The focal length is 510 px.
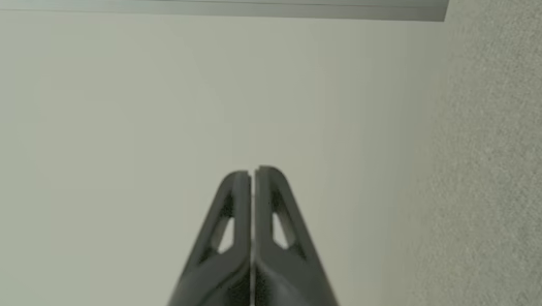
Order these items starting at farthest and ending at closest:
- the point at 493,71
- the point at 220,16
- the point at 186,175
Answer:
the point at 186,175, the point at 220,16, the point at 493,71

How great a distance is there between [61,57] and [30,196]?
0.811 feet

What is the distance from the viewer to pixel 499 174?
11.45 inches

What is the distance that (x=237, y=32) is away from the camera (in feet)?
2.277

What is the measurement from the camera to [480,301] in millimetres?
304

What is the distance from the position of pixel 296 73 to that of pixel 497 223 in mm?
468

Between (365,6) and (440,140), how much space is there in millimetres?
345

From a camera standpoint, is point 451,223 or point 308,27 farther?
point 308,27

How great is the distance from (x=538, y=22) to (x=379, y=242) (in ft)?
2.077

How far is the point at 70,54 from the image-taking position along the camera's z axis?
0.700 metres

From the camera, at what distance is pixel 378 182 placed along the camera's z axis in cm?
80.8

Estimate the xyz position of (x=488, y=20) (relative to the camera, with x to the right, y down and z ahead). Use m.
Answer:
(0.136, -0.083, 0.322)

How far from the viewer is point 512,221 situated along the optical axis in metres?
0.274

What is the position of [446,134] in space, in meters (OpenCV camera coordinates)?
(0.128, -0.014, 0.379)

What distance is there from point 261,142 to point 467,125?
45.4 centimetres

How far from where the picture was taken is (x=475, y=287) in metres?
0.310

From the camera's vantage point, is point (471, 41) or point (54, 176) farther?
point (54, 176)

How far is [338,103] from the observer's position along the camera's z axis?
746mm

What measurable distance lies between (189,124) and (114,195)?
0.179 meters

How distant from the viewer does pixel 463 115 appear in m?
0.349

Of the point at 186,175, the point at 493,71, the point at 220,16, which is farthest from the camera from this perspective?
the point at 186,175

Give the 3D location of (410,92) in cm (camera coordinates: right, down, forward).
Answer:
(19.9, -8.7, 73.8)

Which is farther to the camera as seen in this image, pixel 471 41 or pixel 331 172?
pixel 331 172
